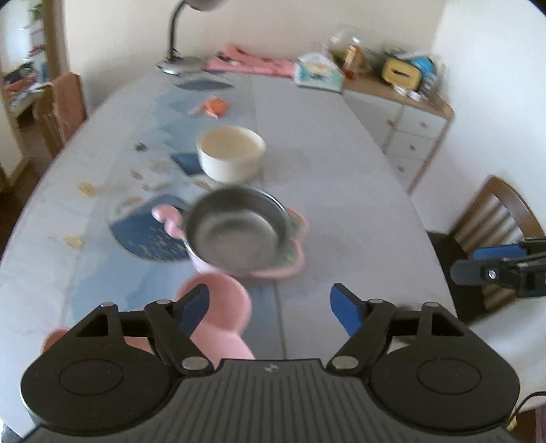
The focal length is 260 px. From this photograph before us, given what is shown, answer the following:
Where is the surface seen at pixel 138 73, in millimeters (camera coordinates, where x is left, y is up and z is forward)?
(640, 744, 949)

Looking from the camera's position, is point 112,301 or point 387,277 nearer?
point 112,301

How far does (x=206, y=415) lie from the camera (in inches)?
1.61

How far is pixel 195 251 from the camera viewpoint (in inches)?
11.30

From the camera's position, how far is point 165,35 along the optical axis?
2.729 ft

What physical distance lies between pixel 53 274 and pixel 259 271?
0.32 m

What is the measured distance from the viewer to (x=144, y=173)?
429 millimetres

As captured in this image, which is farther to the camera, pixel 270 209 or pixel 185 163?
pixel 185 163

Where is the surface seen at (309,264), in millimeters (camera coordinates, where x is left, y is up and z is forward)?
(-55, -52, 357)

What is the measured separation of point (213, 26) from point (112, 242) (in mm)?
1045

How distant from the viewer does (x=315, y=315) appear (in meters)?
0.31

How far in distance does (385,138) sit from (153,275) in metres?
1.08

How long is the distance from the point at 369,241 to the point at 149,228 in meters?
0.35

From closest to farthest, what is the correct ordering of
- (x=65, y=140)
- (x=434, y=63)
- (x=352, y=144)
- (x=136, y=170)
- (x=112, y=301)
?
1. (x=112, y=301)
2. (x=136, y=170)
3. (x=352, y=144)
4. (x=65, y=140)
5. (x=434, y=63)

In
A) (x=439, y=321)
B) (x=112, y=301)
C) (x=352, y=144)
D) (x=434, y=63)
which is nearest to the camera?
(x=439, y=321)

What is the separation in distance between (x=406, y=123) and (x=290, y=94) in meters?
0.58

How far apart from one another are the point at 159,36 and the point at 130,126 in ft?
2.29

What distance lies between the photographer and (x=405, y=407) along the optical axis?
0.129 feet

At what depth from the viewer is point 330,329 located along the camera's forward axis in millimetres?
298

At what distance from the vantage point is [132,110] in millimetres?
579

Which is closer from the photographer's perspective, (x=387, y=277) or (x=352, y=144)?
(x=387, y=277)

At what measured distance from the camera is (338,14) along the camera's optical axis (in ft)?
2.71

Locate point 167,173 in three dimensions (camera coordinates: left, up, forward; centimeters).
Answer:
(18.9, 10.0, 43.6)
